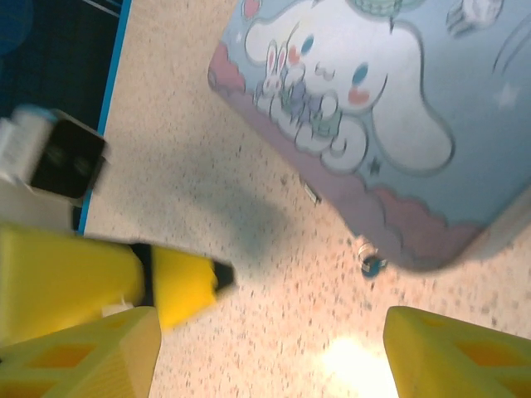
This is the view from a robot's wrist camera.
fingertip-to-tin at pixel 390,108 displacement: right by 0.041 m, up by 0.052 m, forward by 0.047 m
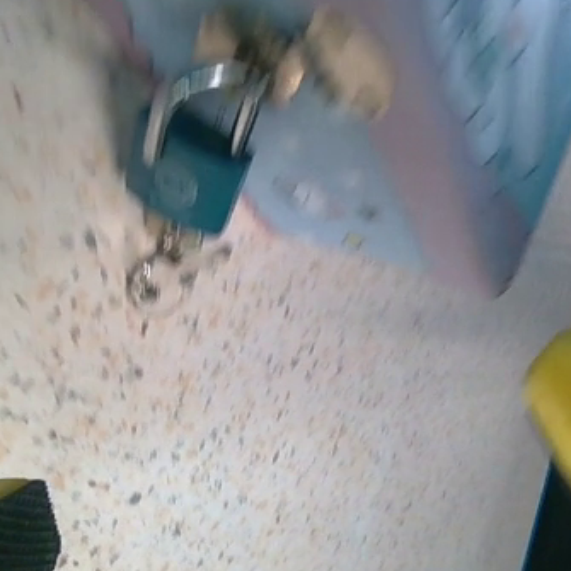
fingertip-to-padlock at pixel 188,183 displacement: left by 0.041 m, up by 0.026 m, forward by 0.067 m
